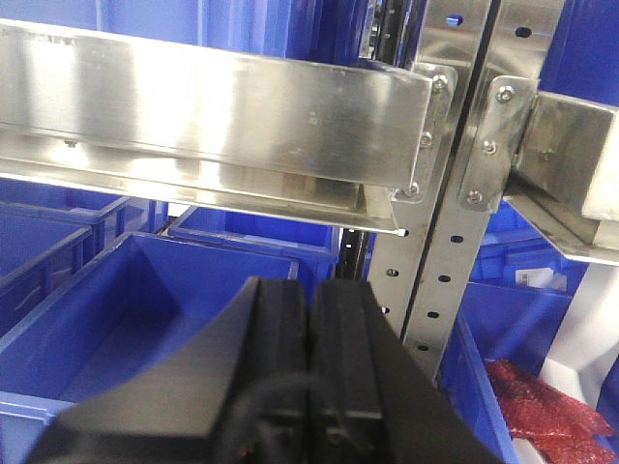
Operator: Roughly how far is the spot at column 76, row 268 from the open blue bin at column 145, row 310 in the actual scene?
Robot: 15.0 centimeters
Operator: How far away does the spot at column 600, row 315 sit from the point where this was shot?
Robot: 86.5 centimeters
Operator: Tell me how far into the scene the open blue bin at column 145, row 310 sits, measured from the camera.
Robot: 93.6 centimeters
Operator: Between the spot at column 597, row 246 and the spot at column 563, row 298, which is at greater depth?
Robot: the spot at column 563, row 298
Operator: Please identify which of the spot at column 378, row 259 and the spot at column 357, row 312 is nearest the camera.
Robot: the spot at column 357, row 312
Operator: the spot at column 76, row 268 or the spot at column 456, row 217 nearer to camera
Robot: the spot at column 456, row 217
